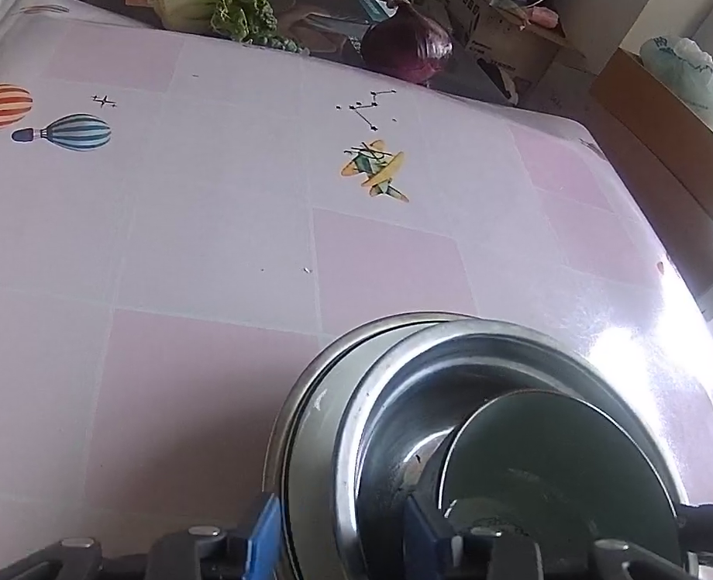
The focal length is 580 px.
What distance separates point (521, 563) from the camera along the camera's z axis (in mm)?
83

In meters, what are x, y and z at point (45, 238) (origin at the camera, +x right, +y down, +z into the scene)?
(-0.155, -0.030, 0.259)

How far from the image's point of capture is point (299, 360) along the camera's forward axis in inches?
10.49

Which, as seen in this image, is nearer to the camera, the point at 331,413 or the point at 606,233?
the point at 331,413

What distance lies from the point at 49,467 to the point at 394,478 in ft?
0.425

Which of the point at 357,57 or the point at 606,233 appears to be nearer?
the point at 606,233

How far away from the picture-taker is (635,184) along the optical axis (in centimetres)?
99.5

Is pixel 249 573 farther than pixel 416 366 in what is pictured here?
No

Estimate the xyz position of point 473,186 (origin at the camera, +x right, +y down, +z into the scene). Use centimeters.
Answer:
(8.9, -8.1, 43.5)

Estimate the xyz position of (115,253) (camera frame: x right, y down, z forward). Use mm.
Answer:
(-119, -21, 269)

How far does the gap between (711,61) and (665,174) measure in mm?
292

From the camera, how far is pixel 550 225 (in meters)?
0.443

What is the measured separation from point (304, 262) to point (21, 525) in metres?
0.195

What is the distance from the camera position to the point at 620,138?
1.005 meters

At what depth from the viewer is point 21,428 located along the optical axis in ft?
0.638

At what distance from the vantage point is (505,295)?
0.359m

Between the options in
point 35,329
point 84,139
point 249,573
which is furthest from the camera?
point 84,139

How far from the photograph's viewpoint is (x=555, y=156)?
1.771ft

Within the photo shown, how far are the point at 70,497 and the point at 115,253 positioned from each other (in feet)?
0.415

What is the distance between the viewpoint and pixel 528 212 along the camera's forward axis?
0.442m

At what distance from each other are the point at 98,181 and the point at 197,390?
0.145 m

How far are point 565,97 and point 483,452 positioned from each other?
1091 mm

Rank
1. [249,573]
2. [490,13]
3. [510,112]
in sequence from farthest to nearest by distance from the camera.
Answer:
[490,13] > [510,112] > [249,573]
